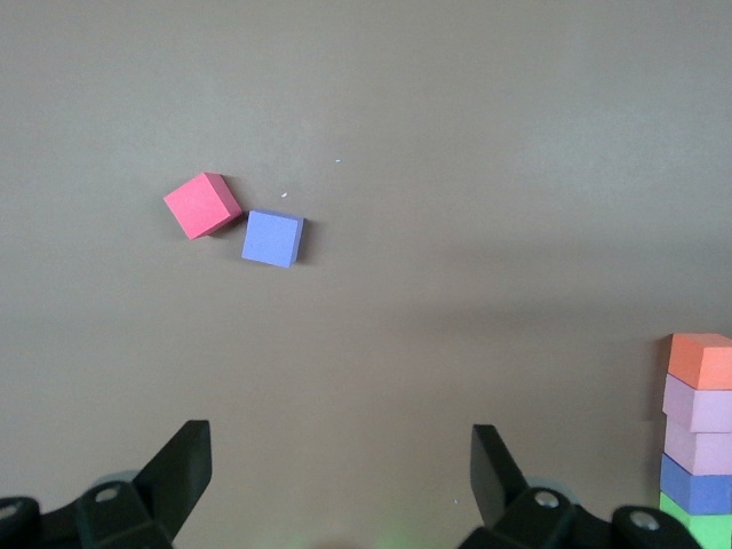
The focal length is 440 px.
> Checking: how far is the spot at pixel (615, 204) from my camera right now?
Roughly 59.1 centimeters from the viewpoint.
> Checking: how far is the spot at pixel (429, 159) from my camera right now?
Roughly 57.9 centimeters from the viewpoint.
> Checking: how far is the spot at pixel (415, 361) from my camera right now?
Roughly 63.1 centimeters from the viewpoint.
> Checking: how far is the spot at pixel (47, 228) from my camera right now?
Roughly 59.2 centimeters from the viewpoint.
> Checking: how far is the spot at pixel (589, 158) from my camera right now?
Roughly 58.0 centimeters from the viewpoint.
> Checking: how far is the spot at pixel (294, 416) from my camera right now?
Roughly 64.4 centimeters from the viewpoint.
